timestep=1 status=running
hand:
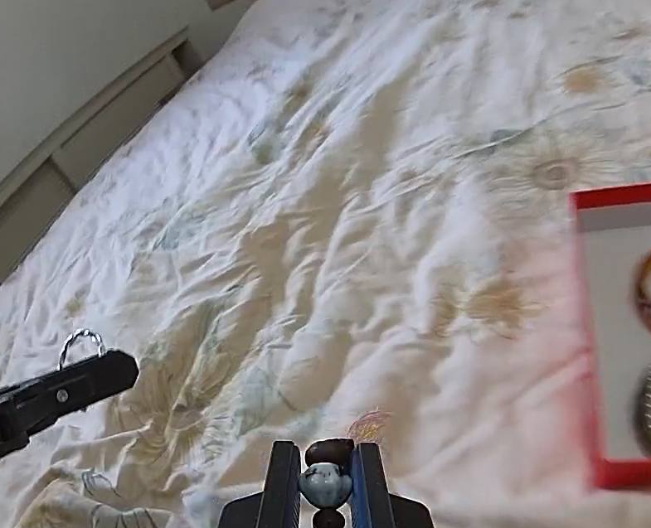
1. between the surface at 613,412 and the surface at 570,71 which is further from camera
surface at 570,71
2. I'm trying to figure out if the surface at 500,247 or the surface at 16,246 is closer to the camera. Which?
surface at 500,247
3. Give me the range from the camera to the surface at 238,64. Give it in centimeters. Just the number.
132.8
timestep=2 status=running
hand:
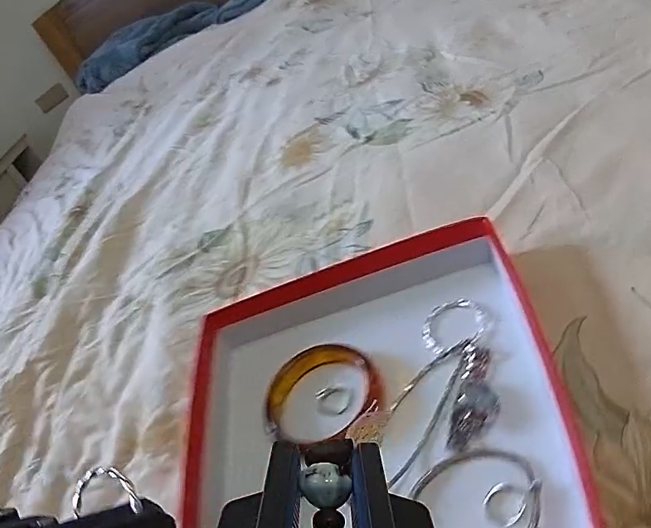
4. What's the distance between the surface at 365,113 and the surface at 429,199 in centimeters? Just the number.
22.8
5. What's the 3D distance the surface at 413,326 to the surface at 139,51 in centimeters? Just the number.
142.1
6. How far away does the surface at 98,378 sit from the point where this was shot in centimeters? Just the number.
45.0
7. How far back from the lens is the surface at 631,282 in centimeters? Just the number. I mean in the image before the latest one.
30.8
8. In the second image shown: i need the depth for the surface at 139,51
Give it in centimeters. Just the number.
139.3
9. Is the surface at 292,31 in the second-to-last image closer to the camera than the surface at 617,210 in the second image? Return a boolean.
false
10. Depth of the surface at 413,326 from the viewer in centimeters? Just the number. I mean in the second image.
31.7
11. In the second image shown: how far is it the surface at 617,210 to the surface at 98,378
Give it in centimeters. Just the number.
46.0
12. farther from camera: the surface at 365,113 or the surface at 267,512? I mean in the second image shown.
surface at 365,113
